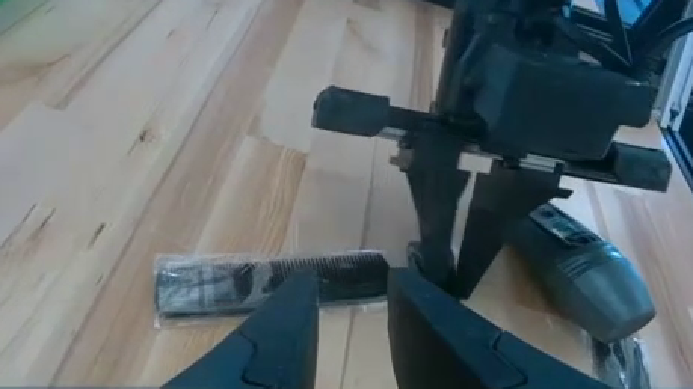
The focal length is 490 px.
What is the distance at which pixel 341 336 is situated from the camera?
246 mm

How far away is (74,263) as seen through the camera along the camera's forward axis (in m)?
0.230

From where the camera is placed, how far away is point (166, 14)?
393 mm

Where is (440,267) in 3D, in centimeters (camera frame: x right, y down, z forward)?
(5.1, 4.0, 27.3)

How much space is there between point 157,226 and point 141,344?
0.067 m

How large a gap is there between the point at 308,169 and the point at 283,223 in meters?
0.050

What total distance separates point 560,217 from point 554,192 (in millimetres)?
71

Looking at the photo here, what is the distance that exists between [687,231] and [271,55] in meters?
0.351

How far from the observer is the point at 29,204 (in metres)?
0.244

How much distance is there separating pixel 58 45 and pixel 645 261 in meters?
0.438

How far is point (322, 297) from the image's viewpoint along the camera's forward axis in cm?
25.7

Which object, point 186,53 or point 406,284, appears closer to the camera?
point 406,284

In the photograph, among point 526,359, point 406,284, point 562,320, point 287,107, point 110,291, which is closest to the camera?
point 526,359

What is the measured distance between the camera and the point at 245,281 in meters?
0.250

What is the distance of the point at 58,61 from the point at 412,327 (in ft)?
1.098

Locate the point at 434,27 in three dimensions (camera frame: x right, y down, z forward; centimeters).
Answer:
(8.8, -17.0, 50.5)

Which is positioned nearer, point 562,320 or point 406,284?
point 406,284

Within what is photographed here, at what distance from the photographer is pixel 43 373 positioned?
19.5 cm

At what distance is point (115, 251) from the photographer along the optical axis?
0.240 metres

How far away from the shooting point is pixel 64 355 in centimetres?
20.1

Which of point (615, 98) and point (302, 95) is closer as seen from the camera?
point (615, 98)

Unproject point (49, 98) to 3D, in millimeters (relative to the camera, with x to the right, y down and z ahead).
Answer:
(-188, -61, 296)

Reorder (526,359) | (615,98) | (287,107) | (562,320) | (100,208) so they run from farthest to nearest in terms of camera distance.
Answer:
(287,107) > (562,320) > (100,208) > (615,98) > (526,359)
